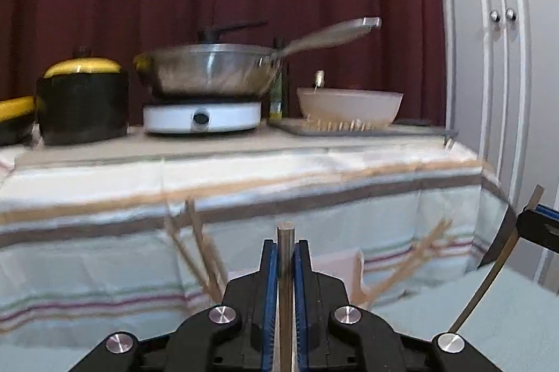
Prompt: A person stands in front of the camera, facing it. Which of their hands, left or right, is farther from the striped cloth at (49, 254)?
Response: Left.

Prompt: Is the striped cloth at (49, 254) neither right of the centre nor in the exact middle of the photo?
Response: Yes.

